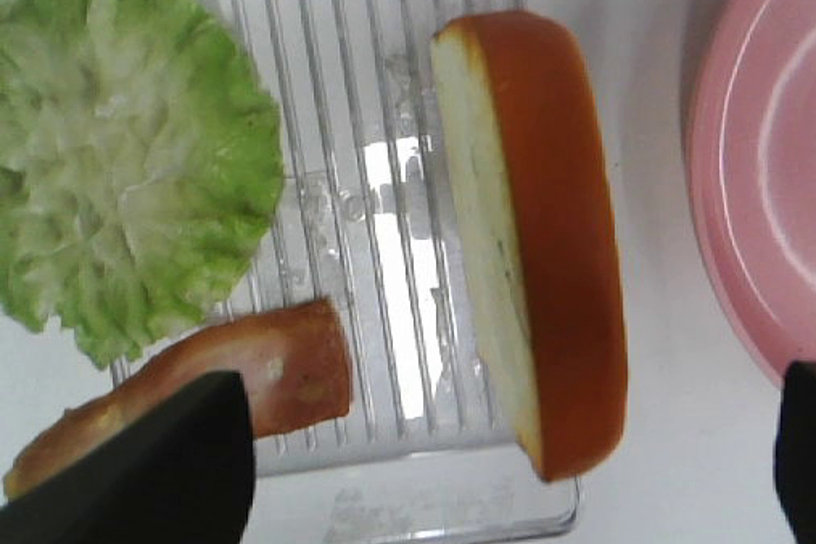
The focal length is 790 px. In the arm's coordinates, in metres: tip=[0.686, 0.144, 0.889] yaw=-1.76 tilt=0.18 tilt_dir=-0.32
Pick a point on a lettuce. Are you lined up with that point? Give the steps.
Lettuce: at (121, 218)
Going straight down, the gripper lands at: (506, 364)
Gap right in the picture ≈ -0.110 m
Gap up in the picture ≈ 0.006 m
Picture right, in the arm's axes = (cos(yaw), sin(yaw)) = (cos(-1.76), sin(-1.76)) = (-0.188, -0.982)
Picture up, in the arm's axes = (-sin(yaw), cos(yaw)) = (0.982, -0.188)
Move = gap right × picture right + gap up × picture up = -0.110 × (-0.188, -0.982) + 0.006 × (0.982, -0.188) = (0.027, 0.107) m
Goal = tip + move = (0.686, 0.144) + (0.027, 0.107) = (0.713, 0.251) m
Length of the move = √(0.027² + 0.107²) = 0.110 m
Lined up (within 0.02 m)? 0.110 ≥ 0.02, so no
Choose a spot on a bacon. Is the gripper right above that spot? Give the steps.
Bacon: at (259, 375)
Going straight down, the gripper lands at: (506, 364)
Gap right in the picture ≈ -0.080 m
Gap up in the picture ≈ -0.055 m
Picture right, in the arm's axes = (cos(yaw), sin(yaw)) = (cos(-1.76), sin(-1.76)) = (-0.188, -0.982)
Picture up, in the arm's axes = (-sin(yaw), cos(yaw)) = (0.982, -0.188)
Move = gap right × picture right + gap up × picture up = -0.080 × (-0.188, -0.982) + (-0.055) × (0.982, -0.188) = (-0.039, 0.089) m
Goal = tip + move = (0.686, 0.144) + (-0.039, 0.089) = (0.647, 0.233) m
Length of the move = √((-0.039)² + 0.089²) = 0.097 m
Lined up (within 0.02 m)? 0.097 ≥ 0.02, so no
